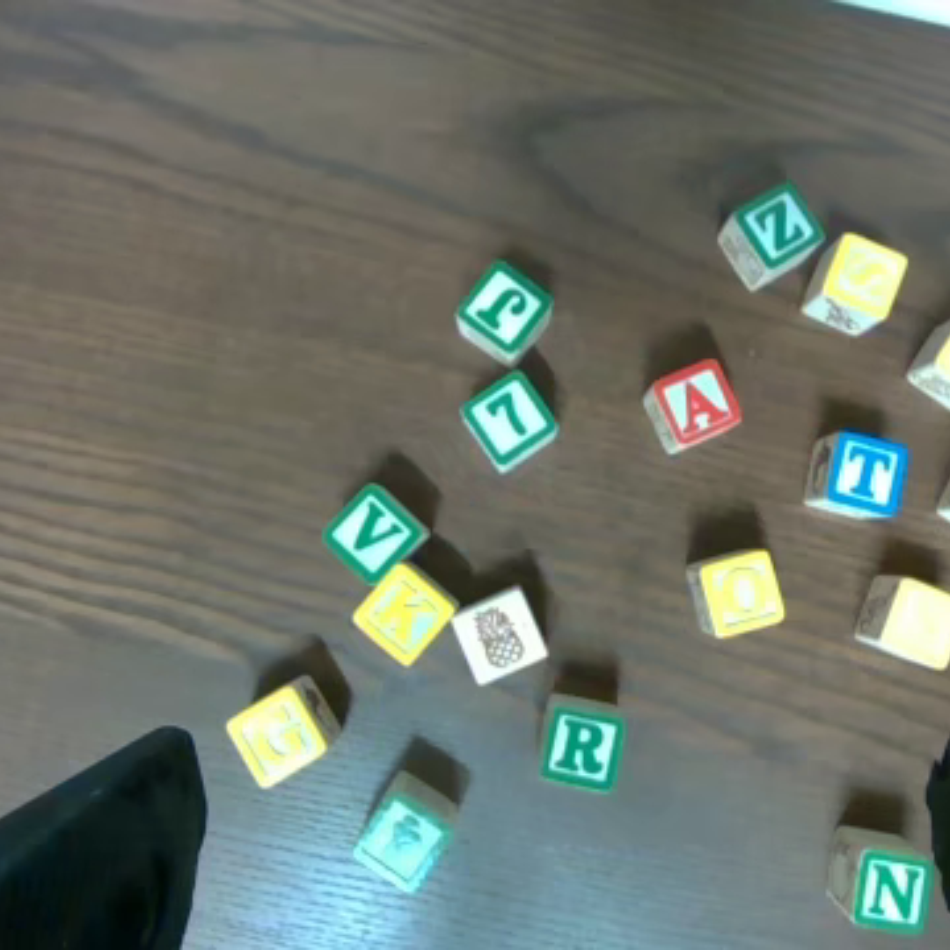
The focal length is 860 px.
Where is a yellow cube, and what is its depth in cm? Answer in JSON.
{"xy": [405, 610], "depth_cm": 34.1}
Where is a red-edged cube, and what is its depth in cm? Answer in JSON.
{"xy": [692, 405], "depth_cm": 35.5}
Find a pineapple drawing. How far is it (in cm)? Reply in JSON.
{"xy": [505, 647], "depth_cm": 34.2}
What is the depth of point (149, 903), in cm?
8.6
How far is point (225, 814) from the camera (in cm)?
36.0
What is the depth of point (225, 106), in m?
0.388
